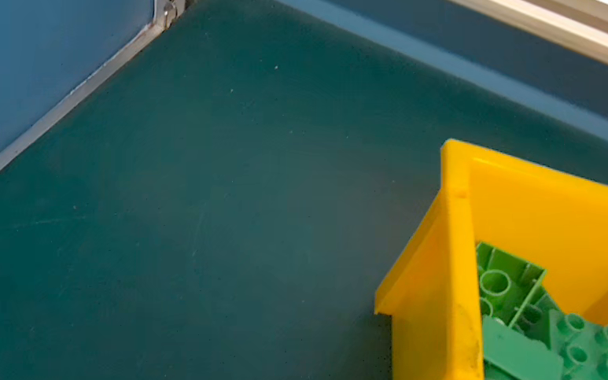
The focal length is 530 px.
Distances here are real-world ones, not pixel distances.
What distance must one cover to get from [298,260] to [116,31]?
0.26m

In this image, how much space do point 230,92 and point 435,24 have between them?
0.570ft

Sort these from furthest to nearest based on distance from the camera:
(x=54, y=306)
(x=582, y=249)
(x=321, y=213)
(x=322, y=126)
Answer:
1. (x=322, y=126)
2. (x=321, y=213)
3. (x=582, y=249)
4. (x=54, y=306)

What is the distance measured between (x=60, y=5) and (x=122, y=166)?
13.0 cm

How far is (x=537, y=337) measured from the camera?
0.791ft

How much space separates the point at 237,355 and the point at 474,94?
0.980ft

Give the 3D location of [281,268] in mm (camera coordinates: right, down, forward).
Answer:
(-14, 40, 283)

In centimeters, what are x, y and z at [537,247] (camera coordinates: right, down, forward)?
(10.6, 2.8, 27.2)

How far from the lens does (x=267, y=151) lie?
0.34 m

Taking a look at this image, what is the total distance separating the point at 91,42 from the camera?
403 mm

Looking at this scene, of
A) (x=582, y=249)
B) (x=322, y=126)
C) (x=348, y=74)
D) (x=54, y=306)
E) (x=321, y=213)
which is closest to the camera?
(x=54, y=306)

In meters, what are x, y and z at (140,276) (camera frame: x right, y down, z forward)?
(-0.083, 0.041, 0.254)

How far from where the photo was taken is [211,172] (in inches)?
12.54

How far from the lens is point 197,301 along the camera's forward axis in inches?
9.95

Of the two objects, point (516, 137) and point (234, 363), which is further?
point (516, 137)

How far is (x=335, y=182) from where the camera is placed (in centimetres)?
34.3

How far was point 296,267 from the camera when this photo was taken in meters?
0.29

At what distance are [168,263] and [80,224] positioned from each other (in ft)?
0.17

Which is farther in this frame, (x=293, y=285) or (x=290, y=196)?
(x=290, y=196)

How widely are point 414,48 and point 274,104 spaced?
0.477ft

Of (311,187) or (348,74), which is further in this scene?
(348,74)

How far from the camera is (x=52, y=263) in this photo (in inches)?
9.58

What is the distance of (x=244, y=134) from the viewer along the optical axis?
0.35 m
